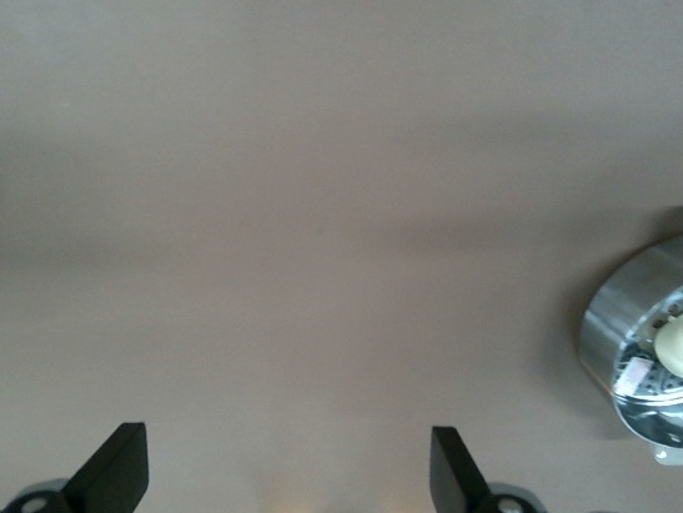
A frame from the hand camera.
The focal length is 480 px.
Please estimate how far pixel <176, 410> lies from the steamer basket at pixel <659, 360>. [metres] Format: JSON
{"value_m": 0.593}
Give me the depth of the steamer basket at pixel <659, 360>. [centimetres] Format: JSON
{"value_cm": 57.8}
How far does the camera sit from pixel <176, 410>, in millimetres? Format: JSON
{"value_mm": 607}
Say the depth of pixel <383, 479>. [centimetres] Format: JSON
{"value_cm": 66.8}
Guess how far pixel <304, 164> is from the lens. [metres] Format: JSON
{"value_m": 0.486}
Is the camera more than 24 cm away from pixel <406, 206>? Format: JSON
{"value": true}
